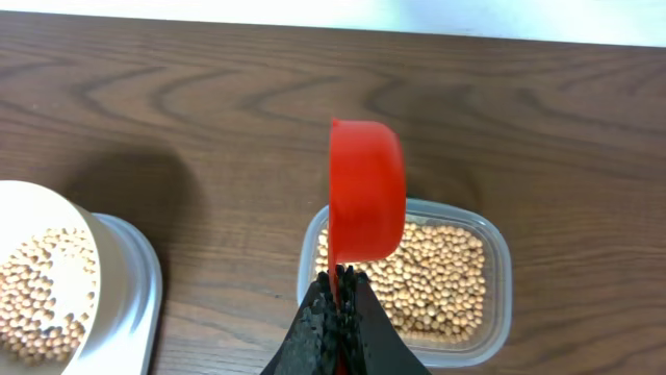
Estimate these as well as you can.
For this image, determine the depth of the point at (257, 342). Tell me briefly.
The depth is 31.5 centimetres.
Estimate the camera's range to the point at (187, 294). Tell me briefly.
Roughly 32.6 centimetres.
From the point at (328, 81), how far is the point at (279, 329)? Tell me briefly.
Looks like 26.4 centimetres.
Estimate depth: the point at (328, 81). Tell me briefly.
It's 38.1 centimetres away.
